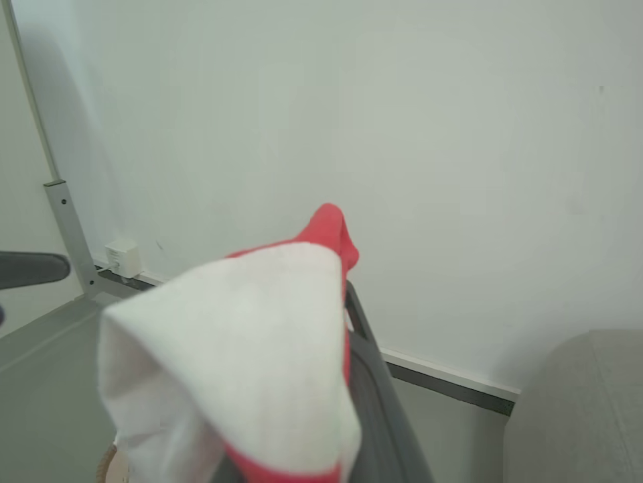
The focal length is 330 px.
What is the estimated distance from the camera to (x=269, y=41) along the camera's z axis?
1.869 feet

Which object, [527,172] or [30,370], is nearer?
[527,172]

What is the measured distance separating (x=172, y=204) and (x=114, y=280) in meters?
0.435

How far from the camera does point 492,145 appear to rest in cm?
47.8

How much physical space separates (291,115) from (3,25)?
2.053ft

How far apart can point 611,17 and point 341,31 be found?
349mm

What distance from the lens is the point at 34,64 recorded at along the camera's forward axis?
0.858 m

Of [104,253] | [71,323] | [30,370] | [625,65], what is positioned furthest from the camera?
[104,253]

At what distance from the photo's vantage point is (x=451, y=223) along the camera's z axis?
1.787ft

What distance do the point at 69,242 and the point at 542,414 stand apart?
3.313ft

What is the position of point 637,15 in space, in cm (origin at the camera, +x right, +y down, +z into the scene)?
(36.8, -26.5, 36.0)

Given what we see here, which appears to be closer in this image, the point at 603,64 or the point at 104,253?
the point at 603,64

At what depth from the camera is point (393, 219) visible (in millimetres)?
587

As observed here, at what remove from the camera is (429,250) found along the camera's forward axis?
579 mm

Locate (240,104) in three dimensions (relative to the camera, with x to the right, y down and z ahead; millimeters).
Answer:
(-156, -259, 641)

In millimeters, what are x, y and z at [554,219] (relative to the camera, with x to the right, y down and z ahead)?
(348, -34, 474)

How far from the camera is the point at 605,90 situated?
0.399 meters

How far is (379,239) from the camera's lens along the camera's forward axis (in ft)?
2.010

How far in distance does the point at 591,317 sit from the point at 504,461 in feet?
0.885

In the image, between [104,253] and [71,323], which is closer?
[71,323]

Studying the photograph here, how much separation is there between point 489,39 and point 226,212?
1.920ft

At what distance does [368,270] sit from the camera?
25.53 inches

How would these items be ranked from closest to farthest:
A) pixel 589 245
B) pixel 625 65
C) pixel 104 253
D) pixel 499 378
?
pixel 625 65, pixel 589 245, pixel 499 378, pixel 104 253
